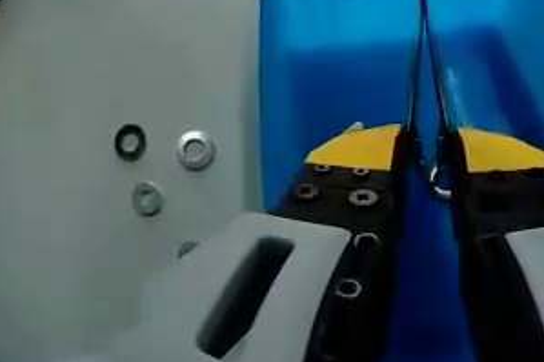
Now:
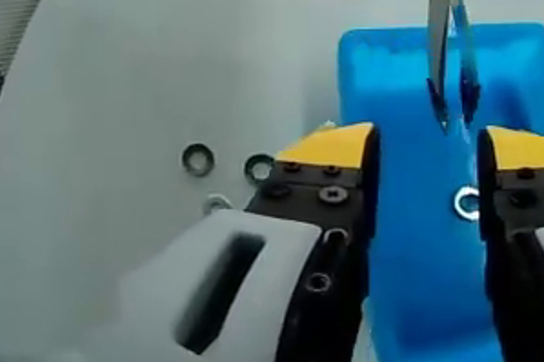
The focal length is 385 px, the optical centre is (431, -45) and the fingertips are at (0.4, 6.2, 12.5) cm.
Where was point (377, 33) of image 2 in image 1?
out of view
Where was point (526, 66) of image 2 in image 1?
out of view
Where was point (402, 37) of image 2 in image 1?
out of view
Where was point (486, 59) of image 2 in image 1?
out of view
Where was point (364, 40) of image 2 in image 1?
out of view
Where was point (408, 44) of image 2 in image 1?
out of view
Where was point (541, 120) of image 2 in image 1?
[531, 61]
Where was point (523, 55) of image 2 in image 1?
out of view
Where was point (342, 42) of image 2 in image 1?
out of view
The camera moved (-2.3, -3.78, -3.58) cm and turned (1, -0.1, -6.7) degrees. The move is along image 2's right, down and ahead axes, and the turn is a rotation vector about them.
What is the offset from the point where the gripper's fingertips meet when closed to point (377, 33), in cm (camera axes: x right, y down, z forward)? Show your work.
Same point in image 1: out of view, so can't triangulate
Estimated depth ≈ 19.2 cm
Right of the camera ≈ -2.8 cm
Down from the camera ≈ 4.0 cm
From the fingertips = (right, down, depth) - fingertips = (-2.8, 4.0, 19.2) - (0.4, 6.2, 12.5) = (-3.2, -2.2, 6.7) cm
Would closing now pinch that exact spot? no
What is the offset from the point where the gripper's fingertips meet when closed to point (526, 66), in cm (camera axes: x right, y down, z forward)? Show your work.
Same point in image 1: out of view, so can't triangulate
Estimated depth ≈ 22.5 cm
Right of the camera ≈ 5.8 cm
Down from the camera ≈ 6.8 cm
From the fingertips = (right, down, depth) - fingertips = (5.8, 6.8, 22.5) - (0.4, 6.2, 12.5) = (5.4, 0.6, 10.0) cm
Would closing now pinch that exact spot? no
